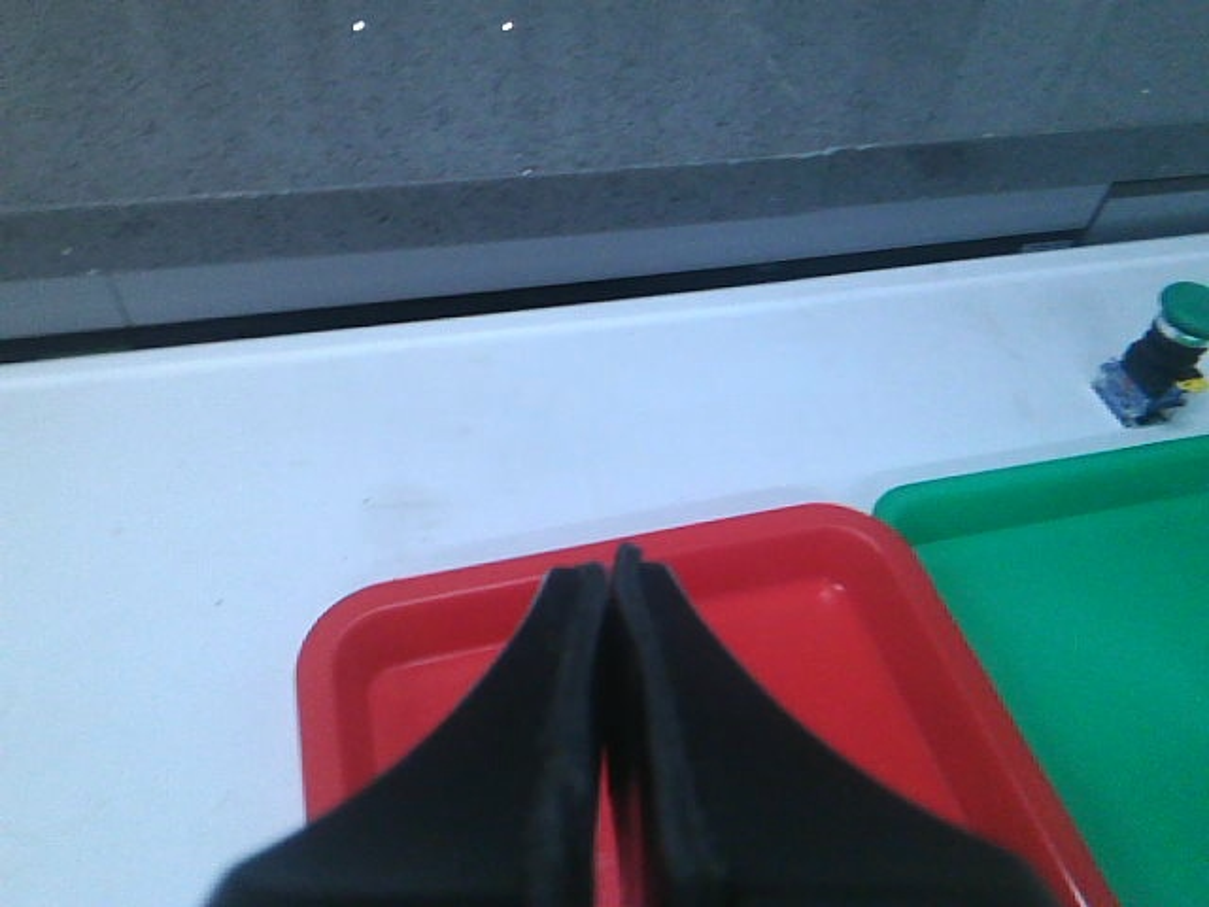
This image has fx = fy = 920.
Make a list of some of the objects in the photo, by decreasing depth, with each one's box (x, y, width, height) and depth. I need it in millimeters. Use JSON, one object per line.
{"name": "small bottle with green cap", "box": [1094, 282, 115, 145], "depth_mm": 492}
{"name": "green plastic tray", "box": [875, 436, 334, 471], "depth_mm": 443}
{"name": "red plastic tray", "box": [298, 505, 818, 402], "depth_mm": 422}

